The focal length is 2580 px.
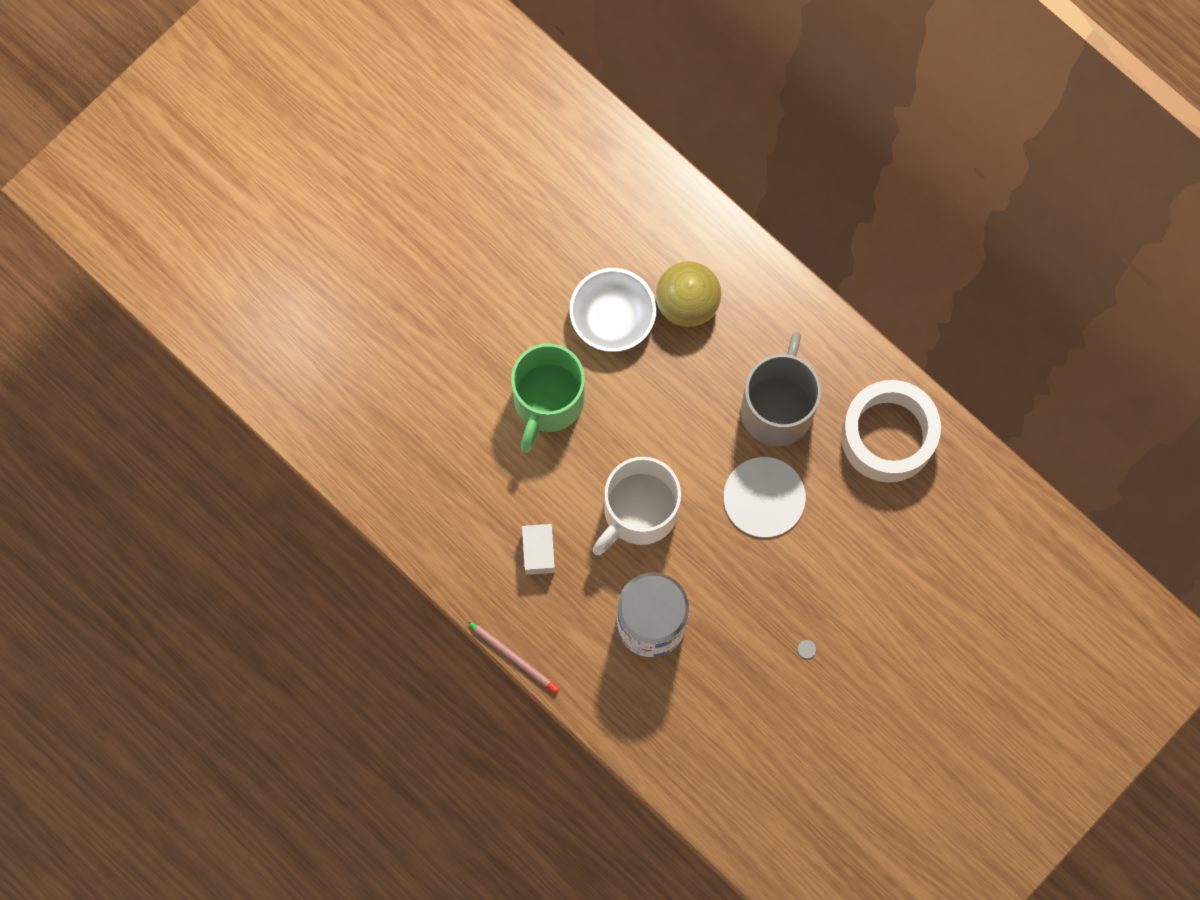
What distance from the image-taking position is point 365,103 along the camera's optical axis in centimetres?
290.7

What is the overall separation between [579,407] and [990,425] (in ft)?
3.248

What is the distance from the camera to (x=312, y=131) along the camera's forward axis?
290.0cm

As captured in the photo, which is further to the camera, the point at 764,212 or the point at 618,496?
the point at 764,212

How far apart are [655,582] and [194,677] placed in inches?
47.29

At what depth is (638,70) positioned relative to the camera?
355.9 cm

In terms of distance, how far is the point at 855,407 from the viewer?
2.782 m

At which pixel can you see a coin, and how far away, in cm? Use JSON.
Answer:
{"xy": [806, 649], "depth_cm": 277.0}

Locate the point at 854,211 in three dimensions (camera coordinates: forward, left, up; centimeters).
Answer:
(333.1, -32.8, 30.7)

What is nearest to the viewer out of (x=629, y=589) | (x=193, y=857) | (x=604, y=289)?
(x=629, y=589)

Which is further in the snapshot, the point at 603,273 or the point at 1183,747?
the point at 1183,747

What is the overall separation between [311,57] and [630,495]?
0.620 meters

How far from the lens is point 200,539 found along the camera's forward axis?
372.3 centimetres

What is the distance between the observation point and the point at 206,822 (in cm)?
363.4

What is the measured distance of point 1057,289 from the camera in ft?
9.840

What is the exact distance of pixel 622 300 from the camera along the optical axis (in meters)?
2.853

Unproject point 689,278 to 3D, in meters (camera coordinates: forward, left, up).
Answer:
(2.789, -0.097, 0.185)

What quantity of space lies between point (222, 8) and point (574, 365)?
59.1 cm
